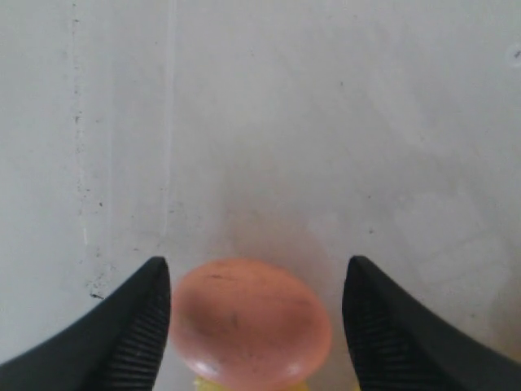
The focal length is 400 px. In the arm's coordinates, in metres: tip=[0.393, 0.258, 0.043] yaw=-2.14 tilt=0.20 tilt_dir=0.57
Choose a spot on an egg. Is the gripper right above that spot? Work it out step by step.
Egg: pixel (248, 322)
Spot straight below the gripper: (263, 266)
Error right in the image ≈ -0.002 m
Error up in the image ≈ -0.012 m
Image right, in the arm's axes = (cos(yaw), sin(yaw)) = (cos(-2.14), sin(-2.14)) = (-0.539, -0.842)
Image up, in the arm's axes = (-sin(yaw), cos(yaw)) = (0.842, -0.539)
Move = error right · image right + error up · image up = -0.002 · (-0.539, -0.842) + (-0.012) · (0.842, -0.539) = (-0.009, 0.008) m
Target = tip + move = (0.393, 0.258) + (-0.009, 0.008) = (0.384, 0.266) m
Length of the move = √((-0.009)² + 0.008²) = 0.012 m
Lined up (within 0.02 m)? 0.012 < 0.02, so yes
